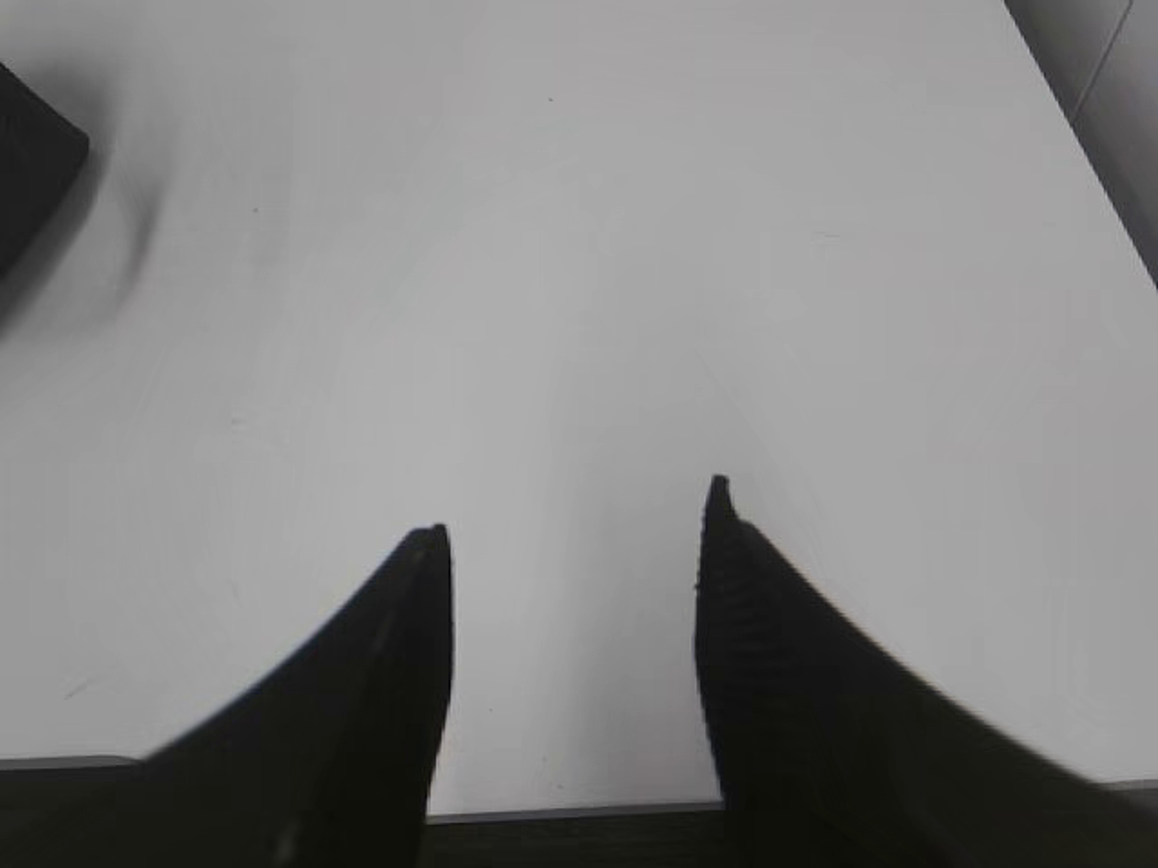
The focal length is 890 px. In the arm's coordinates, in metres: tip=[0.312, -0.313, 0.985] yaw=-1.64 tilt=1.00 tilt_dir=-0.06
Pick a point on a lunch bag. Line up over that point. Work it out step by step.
Lunch bag: at (29, 172)
Going straight down, the gripper lands at: (576, 821)
Offset right in the picture ≈ -0.267 m
Offset up in the picture ≈ 0.297 m
Picture right, in the arm's axes = (cos(yaw), sin(yaw)) = (cos(-1.64), sin(-1.64)) = (-0.069, -0.998)
Picture up, in the arm's axes = (-sin(yaw), cos(yaw)) = (0.998, -0.069)
Move = offset right × picture right + offset up × picture up = -0.267 × (-0.069, -0.998) + 0.297 × (0.998, -0.069) = (0.315, 0.246) m
Target = tip + move = (0.312, -0.313) + (0.315, 0.246) = (0.627, -0.067) m
Length of the move = √(0.315² + 0.246²) = 0.400 m
Lined up to begin with (within 0.02 m)? 0.400 ≥ 0.02, so no
